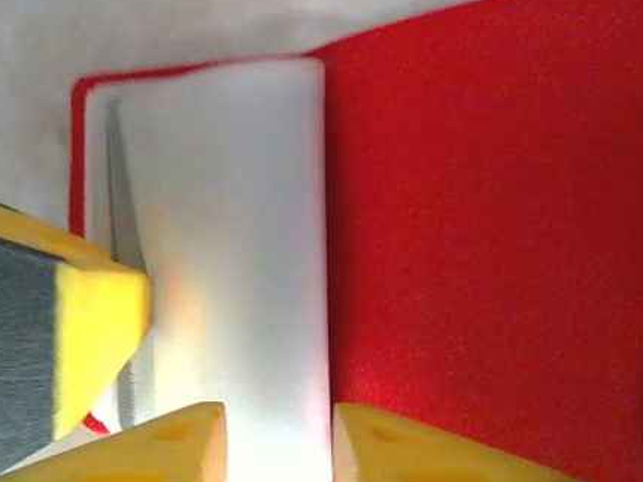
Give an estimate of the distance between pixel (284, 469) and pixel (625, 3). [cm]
12.1 centimetres

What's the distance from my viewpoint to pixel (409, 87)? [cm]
13.6 centimetres

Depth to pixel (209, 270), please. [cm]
13.1 centimetres

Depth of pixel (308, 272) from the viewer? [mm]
133 millimetres

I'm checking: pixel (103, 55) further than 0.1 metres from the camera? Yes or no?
yes

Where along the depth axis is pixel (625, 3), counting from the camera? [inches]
4.7 inches

